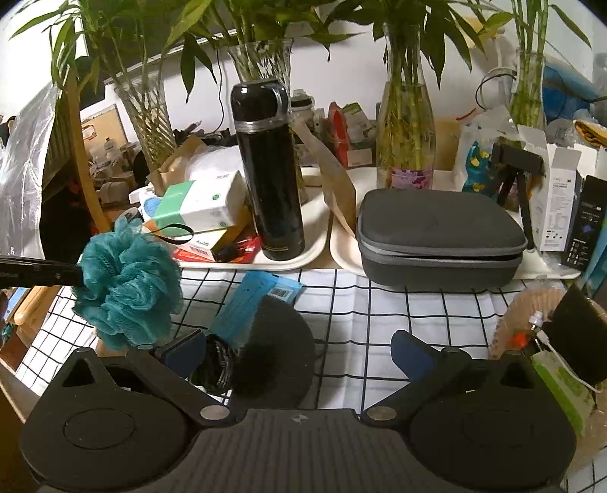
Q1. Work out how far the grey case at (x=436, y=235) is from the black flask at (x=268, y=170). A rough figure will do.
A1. ~21 cm.

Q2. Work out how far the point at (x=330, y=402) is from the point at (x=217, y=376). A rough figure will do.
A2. ~11 cm.

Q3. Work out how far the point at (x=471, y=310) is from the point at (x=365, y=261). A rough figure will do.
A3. ~15 cm.

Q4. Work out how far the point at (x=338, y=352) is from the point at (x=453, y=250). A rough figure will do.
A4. ~16 cm.

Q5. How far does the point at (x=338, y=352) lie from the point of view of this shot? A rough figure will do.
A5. ~29 cm.

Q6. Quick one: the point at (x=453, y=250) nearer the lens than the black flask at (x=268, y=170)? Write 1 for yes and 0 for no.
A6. 1

